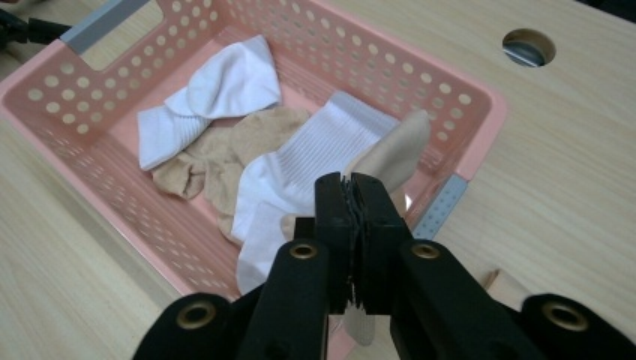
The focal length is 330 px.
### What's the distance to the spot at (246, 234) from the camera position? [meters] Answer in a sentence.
Measured from the camera, the spot at (246, 234) is 0.240m away.

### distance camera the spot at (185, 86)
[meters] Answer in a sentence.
The estimated depth of the spot at (185, 86) from the camera is 0.324m.

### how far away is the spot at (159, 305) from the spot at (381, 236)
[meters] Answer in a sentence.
The distance from the spot at (381, 236) to the spot at (159, 305) is 0.234m.

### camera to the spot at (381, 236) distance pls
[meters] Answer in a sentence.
From the look of it, the spot at (381, 236) is 0.076m from the camera.

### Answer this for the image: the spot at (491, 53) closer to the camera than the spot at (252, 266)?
no

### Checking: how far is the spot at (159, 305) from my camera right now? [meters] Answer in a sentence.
The camera's distance to the spot at (159, 305) comes out to 0.248m.

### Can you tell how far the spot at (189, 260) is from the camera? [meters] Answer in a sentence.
The spot at (189, 260) is at a depth of 0.219m.

